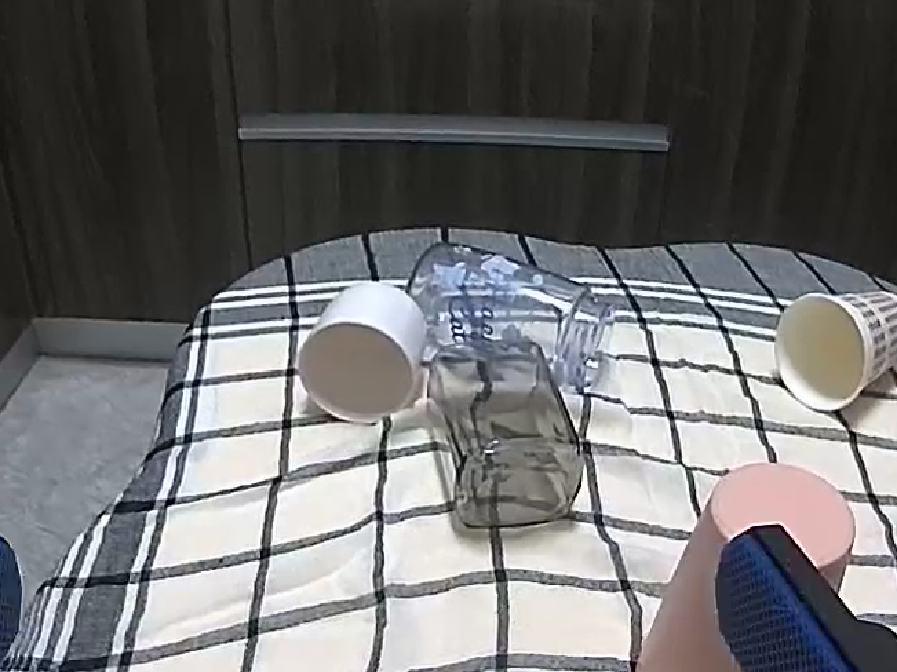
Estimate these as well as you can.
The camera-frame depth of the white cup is 48.2 cm.
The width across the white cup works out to 7.4 cm.
